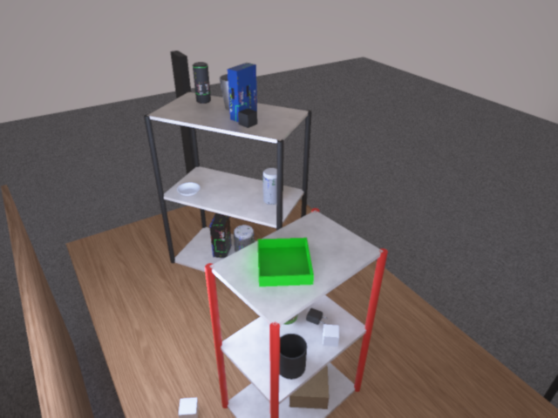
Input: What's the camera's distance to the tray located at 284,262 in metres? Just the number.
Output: 0.95
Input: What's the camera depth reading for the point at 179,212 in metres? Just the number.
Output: 2.07
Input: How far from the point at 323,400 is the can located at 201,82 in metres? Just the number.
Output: 1.09
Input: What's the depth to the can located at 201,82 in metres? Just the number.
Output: 1.46
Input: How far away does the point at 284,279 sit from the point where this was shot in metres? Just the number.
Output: 0.88
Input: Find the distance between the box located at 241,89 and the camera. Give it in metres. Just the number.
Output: 1.32
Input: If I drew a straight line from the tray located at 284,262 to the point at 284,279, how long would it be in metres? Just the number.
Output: 0.07
